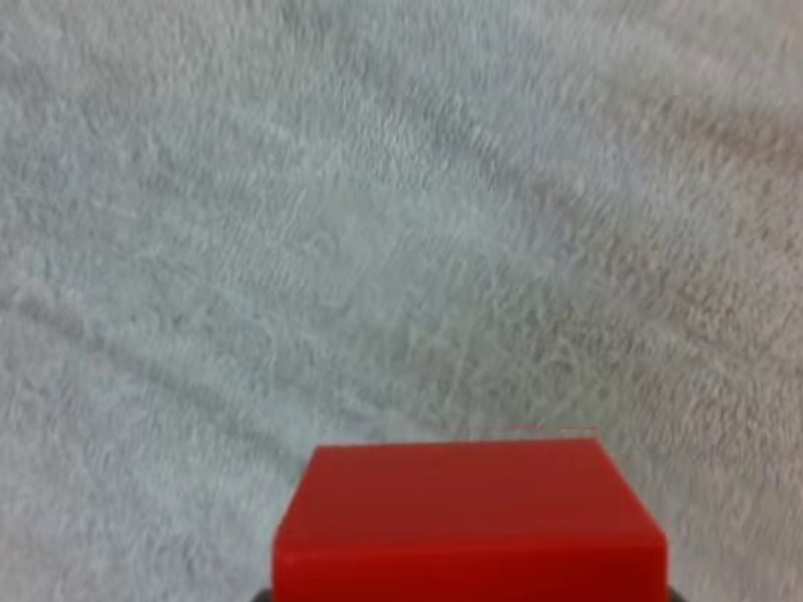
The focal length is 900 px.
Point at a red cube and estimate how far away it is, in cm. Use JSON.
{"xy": [471, 572], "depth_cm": 8.7}
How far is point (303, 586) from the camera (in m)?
0.086
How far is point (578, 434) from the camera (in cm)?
27.6
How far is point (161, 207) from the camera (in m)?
0.261
